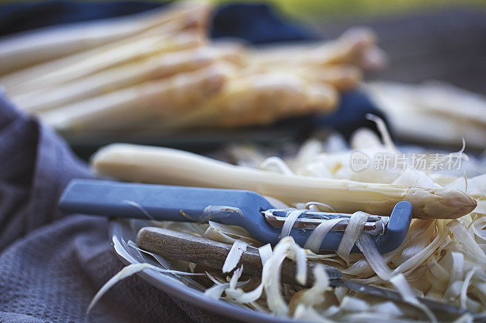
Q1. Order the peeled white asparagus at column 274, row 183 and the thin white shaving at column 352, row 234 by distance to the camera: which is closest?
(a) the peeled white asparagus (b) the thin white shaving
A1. (b) the thin white shaving

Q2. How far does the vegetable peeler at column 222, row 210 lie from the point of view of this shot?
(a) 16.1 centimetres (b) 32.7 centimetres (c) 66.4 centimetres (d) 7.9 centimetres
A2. (b) 32.7 centimetres

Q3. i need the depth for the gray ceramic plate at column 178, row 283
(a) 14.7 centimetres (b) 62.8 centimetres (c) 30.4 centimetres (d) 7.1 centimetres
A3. (c) 30.4 centimetres

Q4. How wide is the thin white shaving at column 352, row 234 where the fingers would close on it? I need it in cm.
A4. 0.7 centimetres

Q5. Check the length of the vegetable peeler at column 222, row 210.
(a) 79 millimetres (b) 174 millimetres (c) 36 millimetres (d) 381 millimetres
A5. (b) 174 millimetres

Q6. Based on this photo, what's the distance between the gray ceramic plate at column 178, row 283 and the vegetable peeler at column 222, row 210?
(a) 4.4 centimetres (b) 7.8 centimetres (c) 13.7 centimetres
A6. (a) 4.4 centimetres

